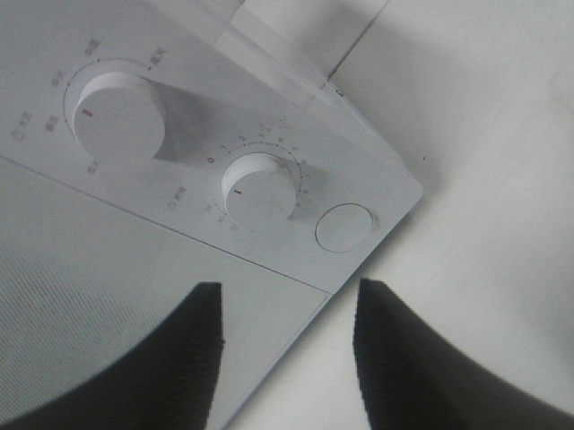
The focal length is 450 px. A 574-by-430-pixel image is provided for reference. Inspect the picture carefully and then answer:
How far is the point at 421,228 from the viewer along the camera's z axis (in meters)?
0.281

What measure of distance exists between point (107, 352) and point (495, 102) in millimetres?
288

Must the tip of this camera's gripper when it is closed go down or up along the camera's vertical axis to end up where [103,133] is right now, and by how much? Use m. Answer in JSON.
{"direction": "up", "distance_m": 0.059}

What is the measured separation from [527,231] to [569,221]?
19mm

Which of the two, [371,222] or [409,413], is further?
[371,222]

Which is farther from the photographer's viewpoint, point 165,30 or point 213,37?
point 213,37

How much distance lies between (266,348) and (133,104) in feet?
0.644

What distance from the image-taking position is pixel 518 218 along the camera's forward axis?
0.231 meters

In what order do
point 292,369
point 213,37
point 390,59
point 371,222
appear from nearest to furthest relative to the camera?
1. point 213,37
2. point 371,222
3. point 292,369
4. point 390,59

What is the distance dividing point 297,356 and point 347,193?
0.141 metres

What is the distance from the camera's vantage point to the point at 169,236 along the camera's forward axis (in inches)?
9.65

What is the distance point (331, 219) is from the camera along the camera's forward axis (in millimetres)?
261

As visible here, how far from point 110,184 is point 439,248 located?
185 mm

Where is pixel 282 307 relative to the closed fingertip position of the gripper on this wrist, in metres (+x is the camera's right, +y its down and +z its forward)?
(-0.003, 0.040, 0.172)

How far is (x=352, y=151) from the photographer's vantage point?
0.793 ft

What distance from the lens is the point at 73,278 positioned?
0.814ft

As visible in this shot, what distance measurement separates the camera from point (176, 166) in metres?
0.223

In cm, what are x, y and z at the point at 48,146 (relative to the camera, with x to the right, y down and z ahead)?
(-10.8, -2.3, 20.6)

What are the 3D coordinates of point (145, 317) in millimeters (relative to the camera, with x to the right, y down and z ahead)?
(-86, 73, 274)

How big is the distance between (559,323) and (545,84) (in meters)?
0.137

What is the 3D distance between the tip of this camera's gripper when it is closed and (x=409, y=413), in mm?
47

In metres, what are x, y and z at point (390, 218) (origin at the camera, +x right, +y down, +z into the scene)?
(0.063, 0.012, 0.271)

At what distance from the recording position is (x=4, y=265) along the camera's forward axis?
0.235m

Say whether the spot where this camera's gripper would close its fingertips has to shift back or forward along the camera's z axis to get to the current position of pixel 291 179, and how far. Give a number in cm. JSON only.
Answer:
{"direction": "forward", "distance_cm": 10.9}

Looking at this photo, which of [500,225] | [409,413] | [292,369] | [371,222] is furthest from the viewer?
[292,369]

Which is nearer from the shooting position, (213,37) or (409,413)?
(409,413)

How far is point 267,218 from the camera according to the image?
0.761ft
